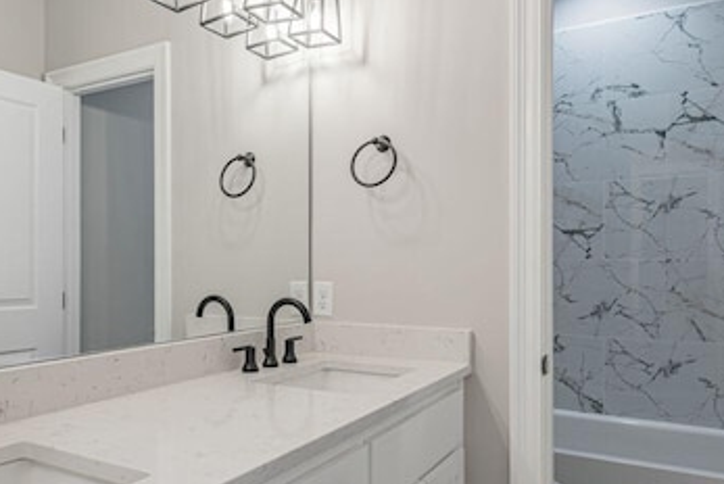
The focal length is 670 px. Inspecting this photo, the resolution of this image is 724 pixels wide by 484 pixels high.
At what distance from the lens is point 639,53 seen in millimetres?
3427

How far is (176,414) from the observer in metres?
1.32

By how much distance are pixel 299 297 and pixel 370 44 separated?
2.79 ft

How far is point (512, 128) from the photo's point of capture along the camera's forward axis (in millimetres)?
1952

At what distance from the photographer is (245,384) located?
167 centimetres

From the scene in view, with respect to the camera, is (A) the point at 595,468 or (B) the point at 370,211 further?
(A) the point at 595,468

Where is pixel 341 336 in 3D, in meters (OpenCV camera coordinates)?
(-0.08, 0.31, 2.20)

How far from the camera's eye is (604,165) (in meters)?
3.49

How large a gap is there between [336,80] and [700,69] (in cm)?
192

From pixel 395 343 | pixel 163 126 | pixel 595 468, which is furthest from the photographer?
pixel 595 468

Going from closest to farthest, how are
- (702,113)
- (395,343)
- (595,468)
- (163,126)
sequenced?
(163,126) < (395,343) < (595,468) < (702,113)

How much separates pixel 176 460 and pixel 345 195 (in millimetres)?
1336

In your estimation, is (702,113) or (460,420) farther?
(702,113)

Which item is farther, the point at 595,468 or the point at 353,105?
the point at 595,468

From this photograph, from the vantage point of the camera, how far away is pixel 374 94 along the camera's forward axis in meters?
2.19

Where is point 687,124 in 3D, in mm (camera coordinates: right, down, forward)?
(1463, -534, 3332)

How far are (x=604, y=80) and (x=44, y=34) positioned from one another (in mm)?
2860

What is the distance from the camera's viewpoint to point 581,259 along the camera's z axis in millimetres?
3530

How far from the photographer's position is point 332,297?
224 cm

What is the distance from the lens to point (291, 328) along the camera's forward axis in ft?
7.07

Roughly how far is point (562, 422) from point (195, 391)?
7.67ft

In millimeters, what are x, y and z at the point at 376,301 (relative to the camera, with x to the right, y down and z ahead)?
(38, 191, 2162)

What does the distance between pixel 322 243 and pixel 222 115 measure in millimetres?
551
